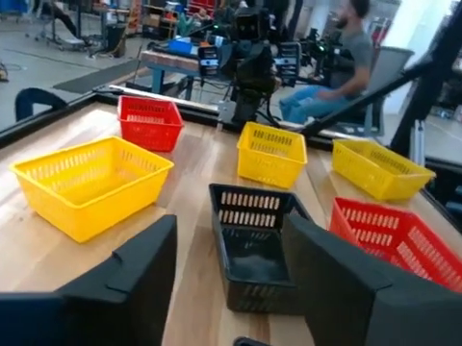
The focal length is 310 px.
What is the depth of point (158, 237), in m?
0.083
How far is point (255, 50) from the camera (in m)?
0.539
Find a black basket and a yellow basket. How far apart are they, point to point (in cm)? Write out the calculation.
Black basket: at (249, 210), depth ≈ 39.8 cm
Yellow basket: at (91, 183), depth ≈ 43.1 cm
Difference across the image ≈ 21.6 cm
Depth difference = 43.1 − 39.8 = 3.3 cm
Distance = √(difference across the image² + depth difference²) = √(21.6² + 3.3²) = 21.9 cm
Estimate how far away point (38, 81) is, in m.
3.273
